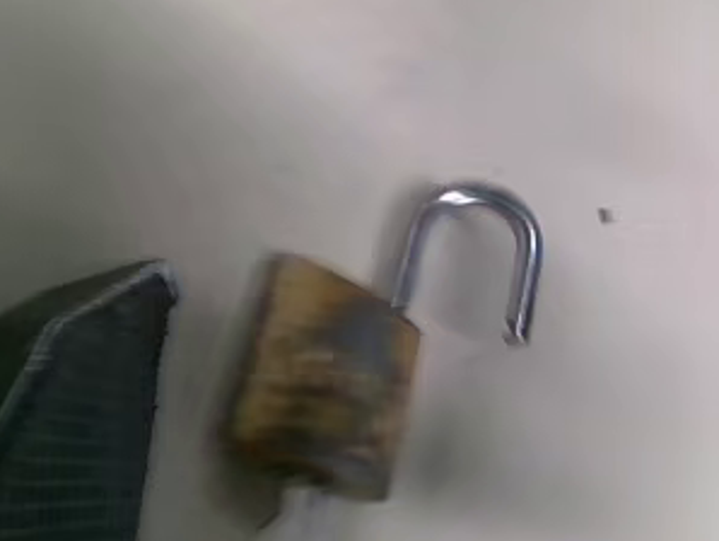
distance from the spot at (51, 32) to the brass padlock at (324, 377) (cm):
4.7
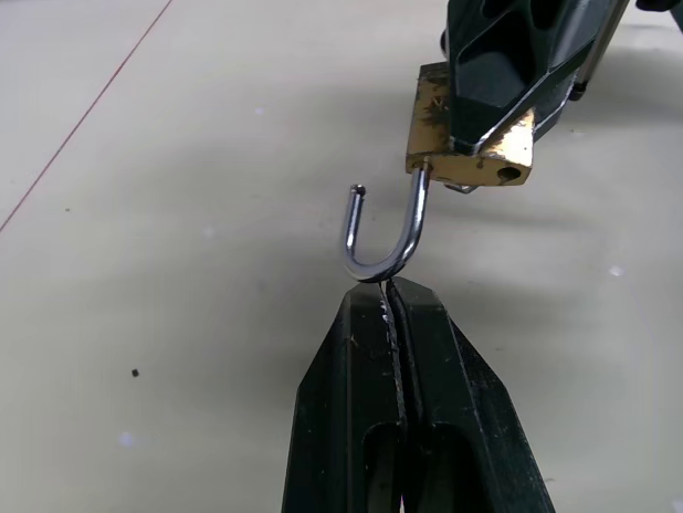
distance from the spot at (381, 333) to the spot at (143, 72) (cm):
28.3
